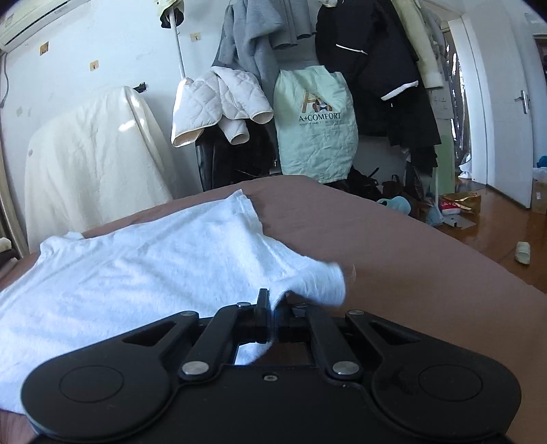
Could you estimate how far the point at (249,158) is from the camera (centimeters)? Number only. 111.3
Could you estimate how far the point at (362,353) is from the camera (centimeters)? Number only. 7.0
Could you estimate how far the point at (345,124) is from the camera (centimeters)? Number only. 98.1
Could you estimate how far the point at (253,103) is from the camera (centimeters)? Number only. 83.6
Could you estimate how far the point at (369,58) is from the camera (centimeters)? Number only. 97.1
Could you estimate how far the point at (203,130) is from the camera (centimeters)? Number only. 93.5
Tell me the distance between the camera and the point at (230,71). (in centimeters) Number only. 85.8
